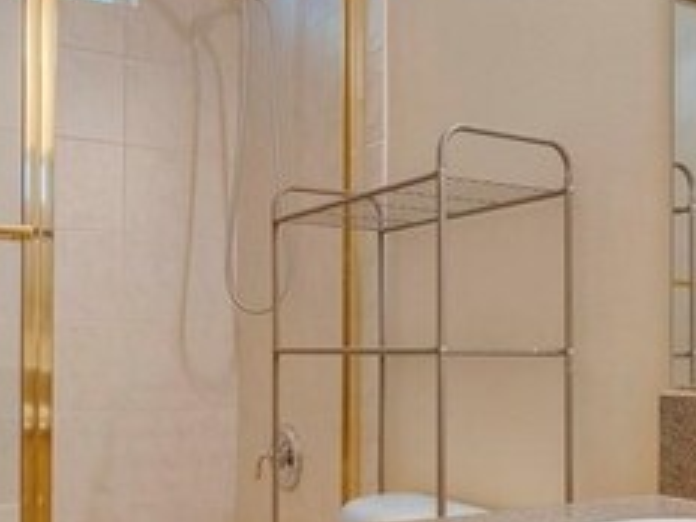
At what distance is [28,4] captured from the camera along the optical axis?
1.97 metres

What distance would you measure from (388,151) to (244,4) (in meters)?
0.89

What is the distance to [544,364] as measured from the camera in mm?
1545

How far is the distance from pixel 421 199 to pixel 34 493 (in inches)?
41.9

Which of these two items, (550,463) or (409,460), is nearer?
(550,463)

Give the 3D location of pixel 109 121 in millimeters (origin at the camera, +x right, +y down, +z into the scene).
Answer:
(-659, -376, 2546)

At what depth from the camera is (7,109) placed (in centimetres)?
216

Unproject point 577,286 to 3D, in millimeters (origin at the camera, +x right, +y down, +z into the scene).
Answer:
(385, 47, 1487)

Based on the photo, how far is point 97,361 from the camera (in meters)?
2.49

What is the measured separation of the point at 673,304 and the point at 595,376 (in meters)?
0.19

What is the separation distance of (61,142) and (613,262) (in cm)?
163

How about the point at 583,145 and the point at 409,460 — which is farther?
the point at 409,460

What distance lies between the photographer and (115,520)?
2.44 metres

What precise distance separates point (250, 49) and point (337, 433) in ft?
3.84

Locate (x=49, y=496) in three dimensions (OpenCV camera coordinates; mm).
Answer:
(-665, 530, 1960)

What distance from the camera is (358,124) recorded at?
7.12 ft

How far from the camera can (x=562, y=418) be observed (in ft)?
4.87

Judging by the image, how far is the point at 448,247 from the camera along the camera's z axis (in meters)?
1.82

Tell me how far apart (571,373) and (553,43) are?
0.57m

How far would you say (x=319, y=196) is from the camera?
2270mm
